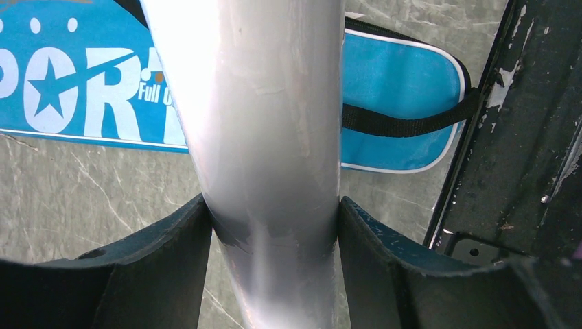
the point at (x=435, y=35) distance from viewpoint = 0.237 meters
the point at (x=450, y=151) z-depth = 0.242 meters
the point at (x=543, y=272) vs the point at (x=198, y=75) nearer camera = The point at (x=543, y=272)
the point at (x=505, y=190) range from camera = 0.232 meters
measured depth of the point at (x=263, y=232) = 0.115 meters
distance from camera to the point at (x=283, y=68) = 0.085 meters
